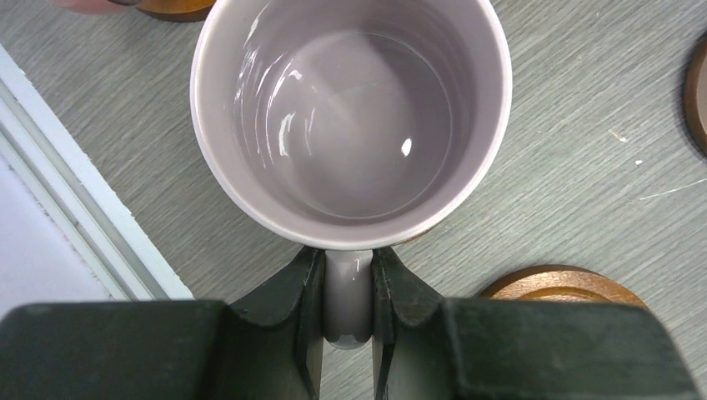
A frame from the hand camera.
Tell me if the lilac cup located at (351,117) is beyond 3.9 inches from the camera. Return JSON.
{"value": true}
Camera-to-point at (271,32) range? Report lengths in inches. Return JSON.
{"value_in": 4.7}
How far from the camera would you say the point at (315,217) is? Report lengths in inches. Return JSON.
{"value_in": 4.9}
Is it the point at (443,111) or the point at (556,196) that's closer to the camera? Return JSON.
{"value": "point at (443,111)"}
Estimate the depth separation of the point at (121,99) relative to the point at (396,42). Report lengths in inches. Return JSON.
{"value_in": 2.8}
Measure the point at (556,196) to the lilac cup located at (351,117), straight line. Report lengths in inches. Return JSON.
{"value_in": 4.9}
